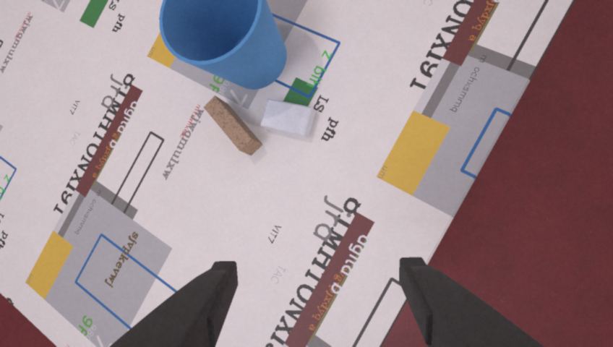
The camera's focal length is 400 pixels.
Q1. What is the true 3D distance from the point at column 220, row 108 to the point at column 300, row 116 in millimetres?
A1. 75mm

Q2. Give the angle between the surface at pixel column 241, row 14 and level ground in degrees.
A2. 82 deg

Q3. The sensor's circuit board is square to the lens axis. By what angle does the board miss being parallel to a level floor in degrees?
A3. 18 deg

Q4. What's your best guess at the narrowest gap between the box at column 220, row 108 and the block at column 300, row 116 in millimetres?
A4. 12mm

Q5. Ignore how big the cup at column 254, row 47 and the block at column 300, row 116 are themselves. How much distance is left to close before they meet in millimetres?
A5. 17mm

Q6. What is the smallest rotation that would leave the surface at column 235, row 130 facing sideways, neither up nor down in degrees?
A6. 90 deg

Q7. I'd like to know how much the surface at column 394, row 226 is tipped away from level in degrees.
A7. 0 deg

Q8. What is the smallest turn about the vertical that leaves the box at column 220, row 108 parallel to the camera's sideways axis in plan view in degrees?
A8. 49 deg

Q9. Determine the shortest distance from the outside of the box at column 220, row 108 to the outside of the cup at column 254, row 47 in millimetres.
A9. 18mm

